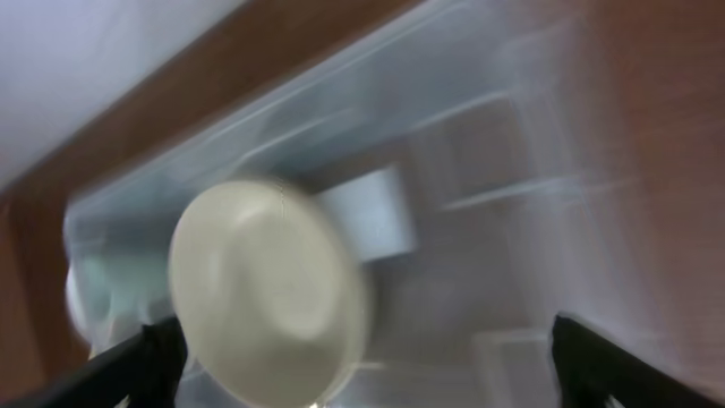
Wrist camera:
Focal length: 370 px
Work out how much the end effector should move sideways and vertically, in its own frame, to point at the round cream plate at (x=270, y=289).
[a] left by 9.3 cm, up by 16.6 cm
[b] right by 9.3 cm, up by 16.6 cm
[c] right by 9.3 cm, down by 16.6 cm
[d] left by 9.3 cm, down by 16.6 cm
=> d
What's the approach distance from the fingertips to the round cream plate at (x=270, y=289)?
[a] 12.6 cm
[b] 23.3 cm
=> b
